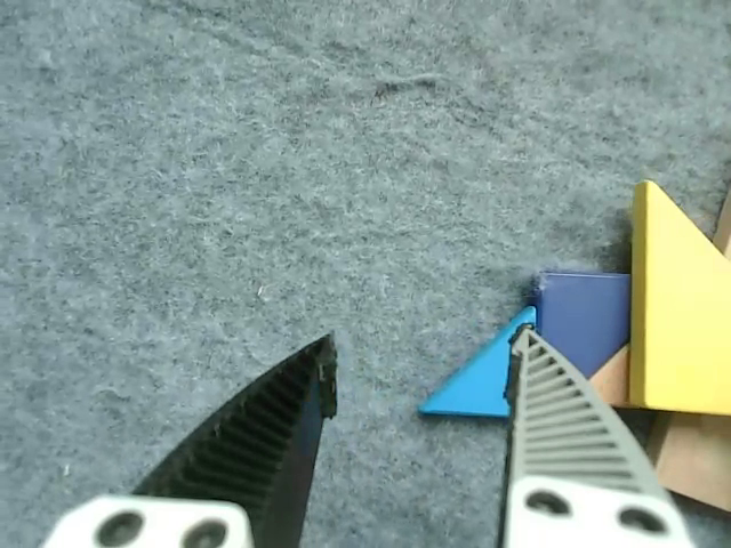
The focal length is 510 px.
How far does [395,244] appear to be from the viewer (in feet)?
0.556

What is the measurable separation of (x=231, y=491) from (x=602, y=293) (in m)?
0.125

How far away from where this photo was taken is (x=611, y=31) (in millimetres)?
173

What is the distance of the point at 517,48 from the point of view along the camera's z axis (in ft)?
0.566

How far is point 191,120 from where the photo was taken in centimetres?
17.2

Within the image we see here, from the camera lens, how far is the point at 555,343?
6.25 inches

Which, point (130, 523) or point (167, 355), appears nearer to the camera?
point (130, 523)

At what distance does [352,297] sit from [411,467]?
0.057 meters

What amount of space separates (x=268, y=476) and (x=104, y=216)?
11.9 centimetres

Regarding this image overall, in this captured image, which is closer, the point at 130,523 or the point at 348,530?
the point at 130,523

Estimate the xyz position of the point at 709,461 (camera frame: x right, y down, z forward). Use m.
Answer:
(0.107, 0.058, 0.160)

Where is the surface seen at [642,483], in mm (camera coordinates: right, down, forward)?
(42, 31, 78)

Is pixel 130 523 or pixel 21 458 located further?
pixel 21 458

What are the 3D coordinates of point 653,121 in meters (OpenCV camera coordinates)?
(0.096, -0.051, 0.172)

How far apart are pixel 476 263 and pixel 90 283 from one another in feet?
0.413

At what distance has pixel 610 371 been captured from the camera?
0.159 metres

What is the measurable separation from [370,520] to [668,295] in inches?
4.47

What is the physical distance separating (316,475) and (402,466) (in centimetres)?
2.7

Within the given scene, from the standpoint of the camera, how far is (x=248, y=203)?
0.559 ft

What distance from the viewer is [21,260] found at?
6.66 inches

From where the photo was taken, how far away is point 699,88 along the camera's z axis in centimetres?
17.3
